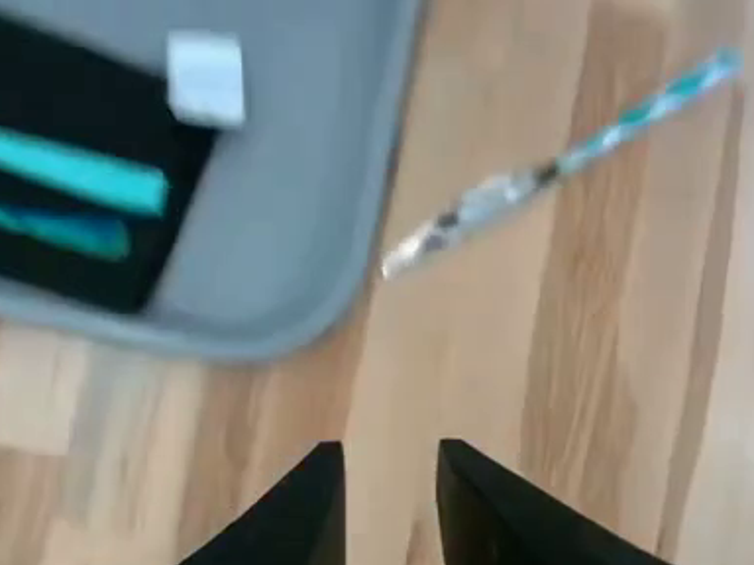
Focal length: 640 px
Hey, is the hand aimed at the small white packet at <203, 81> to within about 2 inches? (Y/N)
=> N
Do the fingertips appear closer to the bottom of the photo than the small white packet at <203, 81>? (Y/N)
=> Y.
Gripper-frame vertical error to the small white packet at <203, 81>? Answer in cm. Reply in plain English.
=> The up/down move of the end effector in its own frame that lines it up with the small white packet at <203, 81> is 7.7 centimetres up.
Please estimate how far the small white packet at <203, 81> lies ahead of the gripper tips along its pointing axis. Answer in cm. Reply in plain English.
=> The gripper's remaining advance to be level with the small white packet at <203, 81> is 23.7 centimetres.
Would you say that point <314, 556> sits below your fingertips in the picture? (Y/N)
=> Y.
